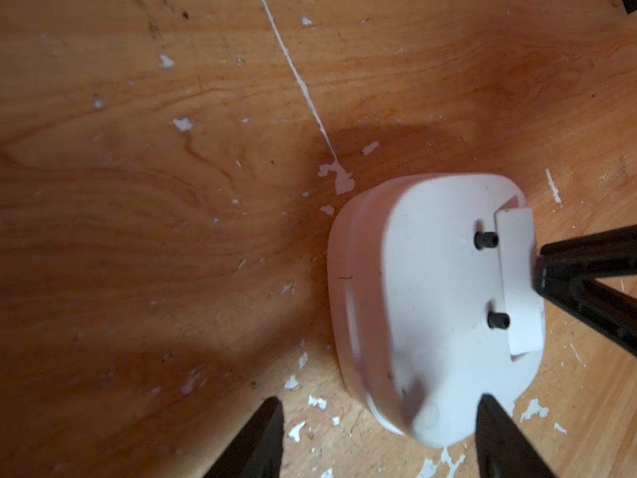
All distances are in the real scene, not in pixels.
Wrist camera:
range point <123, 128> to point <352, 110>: 8cm.
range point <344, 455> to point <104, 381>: 9cm.
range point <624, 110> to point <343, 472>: 38cm.
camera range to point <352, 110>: 14cm.
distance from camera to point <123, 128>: 10cm.
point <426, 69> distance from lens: 16cm.
